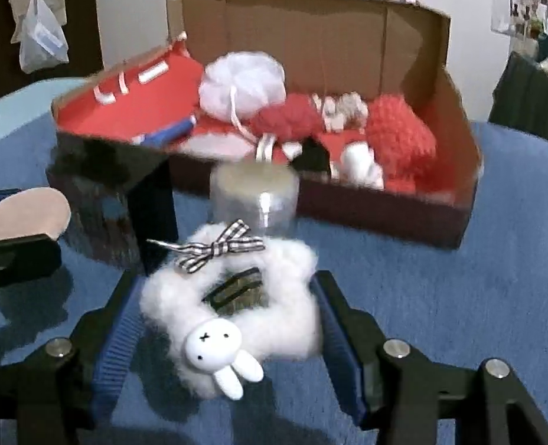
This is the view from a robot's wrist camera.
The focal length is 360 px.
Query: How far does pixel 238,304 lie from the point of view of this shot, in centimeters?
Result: Its depth is about 11.4 centimeters.
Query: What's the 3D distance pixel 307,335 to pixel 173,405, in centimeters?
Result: It comes to 8.6 centimeters.
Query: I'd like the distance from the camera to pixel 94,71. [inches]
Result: The depth is 60.5 inches.
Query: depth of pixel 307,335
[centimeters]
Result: Around 10.4 centimeters.
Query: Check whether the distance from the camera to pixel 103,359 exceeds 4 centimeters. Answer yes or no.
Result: yes
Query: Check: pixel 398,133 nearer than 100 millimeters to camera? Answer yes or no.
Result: no
